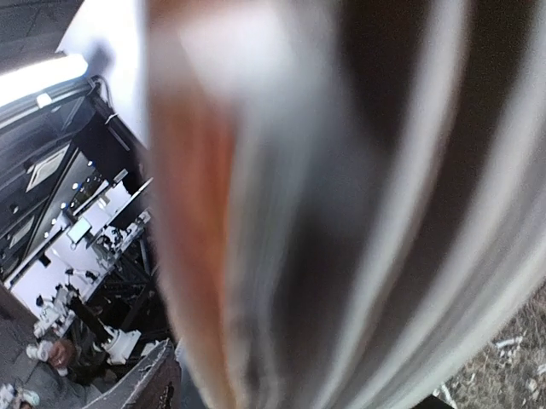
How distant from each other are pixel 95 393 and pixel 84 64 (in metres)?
1.139

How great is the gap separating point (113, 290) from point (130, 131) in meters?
3.319

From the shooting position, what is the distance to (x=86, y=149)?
0.800 meters

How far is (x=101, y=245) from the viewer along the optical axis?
124.36 inches

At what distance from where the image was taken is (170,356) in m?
0.084

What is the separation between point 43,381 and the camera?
0.713m

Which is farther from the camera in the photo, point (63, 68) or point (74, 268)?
point (74, 268)

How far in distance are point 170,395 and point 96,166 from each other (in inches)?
37.29

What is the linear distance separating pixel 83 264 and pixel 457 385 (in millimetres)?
3900

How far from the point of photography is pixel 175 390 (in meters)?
0.084

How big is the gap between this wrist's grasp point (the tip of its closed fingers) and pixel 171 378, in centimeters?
3.4

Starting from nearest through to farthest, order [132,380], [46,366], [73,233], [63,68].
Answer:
1. [132,380]
2. [63,68]
3. [46,366]
4. [73,233]

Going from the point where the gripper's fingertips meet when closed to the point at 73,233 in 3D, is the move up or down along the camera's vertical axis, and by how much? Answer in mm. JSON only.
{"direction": "down", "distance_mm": 285}

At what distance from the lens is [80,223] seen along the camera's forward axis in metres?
3.016

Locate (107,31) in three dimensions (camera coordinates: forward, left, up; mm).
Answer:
(587, 408, 449)

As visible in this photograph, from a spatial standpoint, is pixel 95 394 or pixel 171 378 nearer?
pixel 171 378

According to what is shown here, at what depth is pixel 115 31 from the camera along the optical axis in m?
0.585

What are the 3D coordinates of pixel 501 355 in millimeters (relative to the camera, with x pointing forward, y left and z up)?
(253, -302, -193)

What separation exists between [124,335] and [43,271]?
9.220ft

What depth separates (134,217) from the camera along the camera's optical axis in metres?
1.097

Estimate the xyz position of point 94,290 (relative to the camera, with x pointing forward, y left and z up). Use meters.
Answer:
(3.095, 2.118, -1.067)

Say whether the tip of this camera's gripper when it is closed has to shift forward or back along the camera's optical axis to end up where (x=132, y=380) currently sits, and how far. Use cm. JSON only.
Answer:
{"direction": "back", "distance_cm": 2.9}

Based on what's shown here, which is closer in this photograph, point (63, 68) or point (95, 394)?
point (63, 68)

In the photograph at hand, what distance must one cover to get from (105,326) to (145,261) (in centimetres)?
280.5

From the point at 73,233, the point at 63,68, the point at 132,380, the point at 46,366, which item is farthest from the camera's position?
the point at 73,233

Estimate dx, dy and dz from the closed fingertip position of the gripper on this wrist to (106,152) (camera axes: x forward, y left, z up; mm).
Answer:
(728, 503, 219)

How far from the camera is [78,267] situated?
319.1 centimetres
